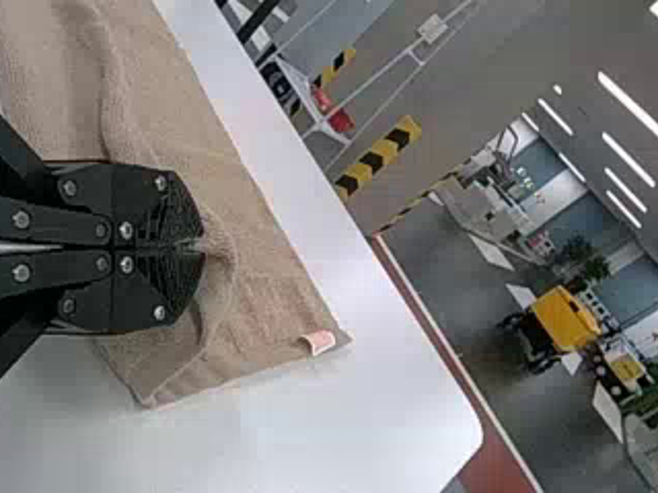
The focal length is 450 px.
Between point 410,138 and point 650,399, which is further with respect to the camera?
point 650,399

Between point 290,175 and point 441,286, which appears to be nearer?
point 290,175

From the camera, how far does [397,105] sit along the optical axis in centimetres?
233.0

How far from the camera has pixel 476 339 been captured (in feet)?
11.838

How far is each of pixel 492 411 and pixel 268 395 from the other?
2.990m

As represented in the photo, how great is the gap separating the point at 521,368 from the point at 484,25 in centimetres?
316.1

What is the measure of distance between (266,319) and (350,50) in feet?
8.305

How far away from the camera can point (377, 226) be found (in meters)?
3.072

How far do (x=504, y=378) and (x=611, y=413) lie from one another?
3.782 metres

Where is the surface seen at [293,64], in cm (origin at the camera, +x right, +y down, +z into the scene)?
(-21.2, -108.9, 267.4)

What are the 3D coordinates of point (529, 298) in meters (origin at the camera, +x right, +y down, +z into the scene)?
(3.276, 0.857, 7.103)

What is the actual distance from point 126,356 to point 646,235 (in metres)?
11.343

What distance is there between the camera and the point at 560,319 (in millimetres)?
4177

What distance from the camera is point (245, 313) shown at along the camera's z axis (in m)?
0.310

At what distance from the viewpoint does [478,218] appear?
6966 millimetres

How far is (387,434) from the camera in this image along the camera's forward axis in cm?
34.8

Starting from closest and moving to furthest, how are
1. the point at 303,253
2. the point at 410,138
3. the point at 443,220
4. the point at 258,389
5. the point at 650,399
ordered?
the point at 258,389, the point at 303,253, the point at 410,138, the point at 443,220, the point at 650,399

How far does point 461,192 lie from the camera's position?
7.074 m

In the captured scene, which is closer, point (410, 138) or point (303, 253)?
point (303, 253)

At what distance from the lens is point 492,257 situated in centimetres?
702.7

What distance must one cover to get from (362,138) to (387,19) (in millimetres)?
681

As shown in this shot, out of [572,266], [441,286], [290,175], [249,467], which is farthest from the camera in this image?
[572,266]

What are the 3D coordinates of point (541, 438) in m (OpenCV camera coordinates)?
(1.596, 1.443, 3.247)
